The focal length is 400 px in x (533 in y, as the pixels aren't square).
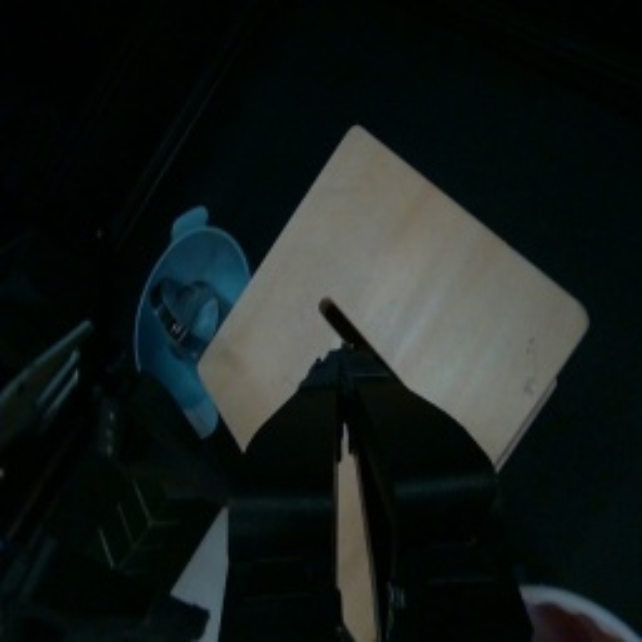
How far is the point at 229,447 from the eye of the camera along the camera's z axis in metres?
0.34

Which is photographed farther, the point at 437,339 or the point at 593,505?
the point at 593,505

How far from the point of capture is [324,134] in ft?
1.27

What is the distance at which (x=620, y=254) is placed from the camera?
0.26 metres

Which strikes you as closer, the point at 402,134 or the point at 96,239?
the point at 402,134

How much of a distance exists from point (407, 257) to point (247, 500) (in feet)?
0.48

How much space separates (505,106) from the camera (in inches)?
12.51

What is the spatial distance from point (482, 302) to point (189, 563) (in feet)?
0.94

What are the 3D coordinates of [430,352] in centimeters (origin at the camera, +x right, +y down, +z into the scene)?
(4.9, 1.1, 18.2)

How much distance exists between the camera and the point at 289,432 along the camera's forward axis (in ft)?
0.29

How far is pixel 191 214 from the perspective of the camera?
1.136 feet

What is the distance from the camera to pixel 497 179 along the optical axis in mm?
305

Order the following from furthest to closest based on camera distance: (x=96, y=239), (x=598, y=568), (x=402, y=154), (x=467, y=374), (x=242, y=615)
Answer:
(x=96, y=239), (x=402, y=154), (x=598, y=568), (x=467, y=374), (x=242, y=615)

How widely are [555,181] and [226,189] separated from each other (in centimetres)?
30.8

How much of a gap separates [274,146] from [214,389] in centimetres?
25.0

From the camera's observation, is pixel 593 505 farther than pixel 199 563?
No

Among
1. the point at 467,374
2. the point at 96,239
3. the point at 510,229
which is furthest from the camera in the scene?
the point at 96,239

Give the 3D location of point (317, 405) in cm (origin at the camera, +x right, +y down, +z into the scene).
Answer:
(-0.2, 1.6, 10.0)

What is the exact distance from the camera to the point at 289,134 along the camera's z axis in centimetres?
40.6

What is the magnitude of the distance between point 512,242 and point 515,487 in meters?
0.13

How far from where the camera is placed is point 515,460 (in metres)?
0.25

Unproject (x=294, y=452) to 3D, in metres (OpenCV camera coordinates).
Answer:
(-0.006, 0.021, 0.081)

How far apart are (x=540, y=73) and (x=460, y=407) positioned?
254 mm
